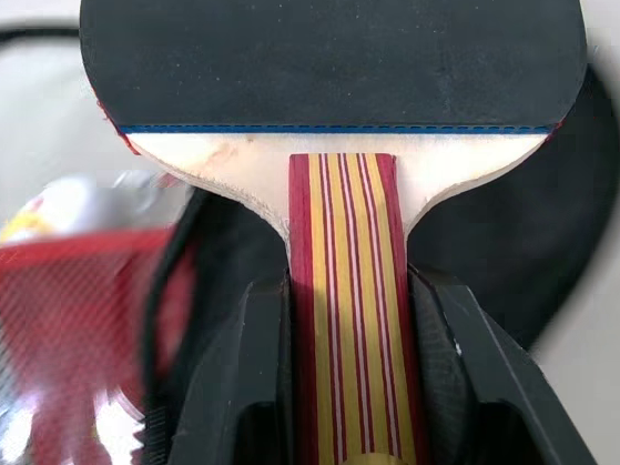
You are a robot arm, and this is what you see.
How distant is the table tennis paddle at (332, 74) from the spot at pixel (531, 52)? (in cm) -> 5.5 centimetres
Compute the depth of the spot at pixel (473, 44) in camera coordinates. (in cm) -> 11.8 centimetres
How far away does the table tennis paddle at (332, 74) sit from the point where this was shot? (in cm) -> 11.6 centimetres
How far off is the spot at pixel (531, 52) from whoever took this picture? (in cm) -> 11.8 centimetres
